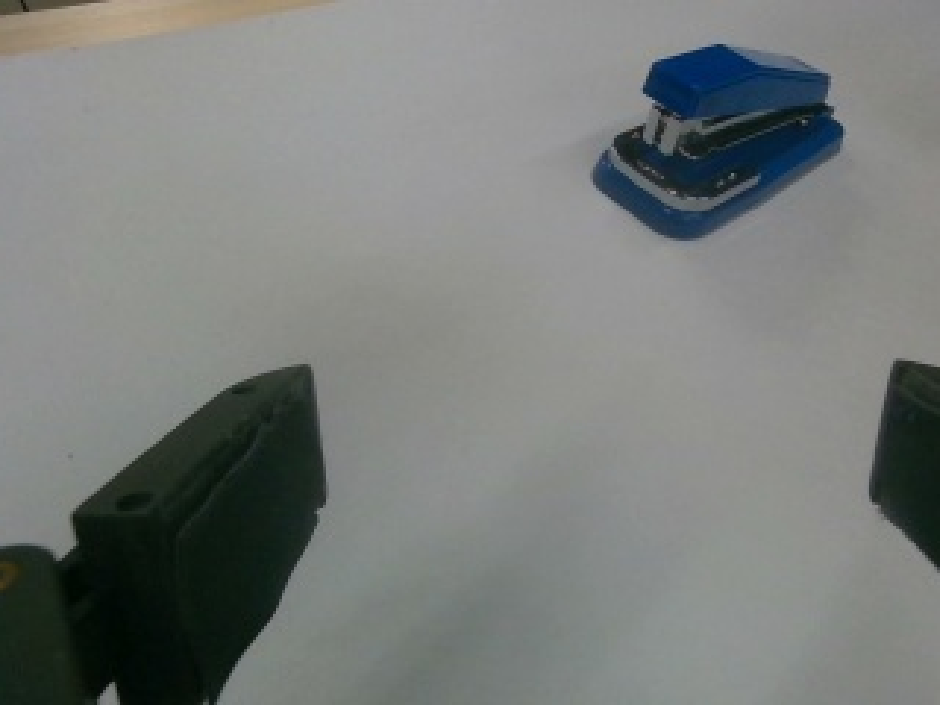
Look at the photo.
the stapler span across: 0.101m
